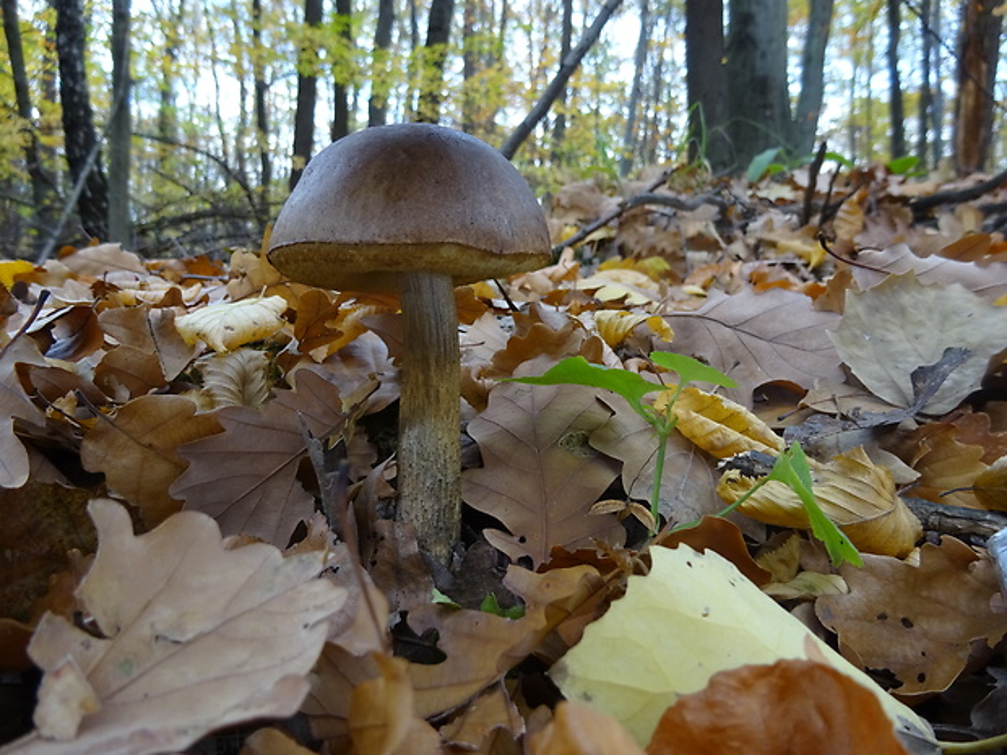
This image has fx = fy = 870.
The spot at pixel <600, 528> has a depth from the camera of 253 millimetres.
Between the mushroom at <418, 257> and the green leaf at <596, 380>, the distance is 57 millimetres.
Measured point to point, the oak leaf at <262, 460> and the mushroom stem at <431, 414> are 52 millimetres apart.
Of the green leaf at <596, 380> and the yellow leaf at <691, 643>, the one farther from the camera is the green leaf.
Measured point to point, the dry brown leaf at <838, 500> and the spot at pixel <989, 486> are 44 millimetres apart.
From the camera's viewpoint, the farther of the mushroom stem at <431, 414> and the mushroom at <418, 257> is the mushroom stem.
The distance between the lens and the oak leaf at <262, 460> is 257 millimetres.
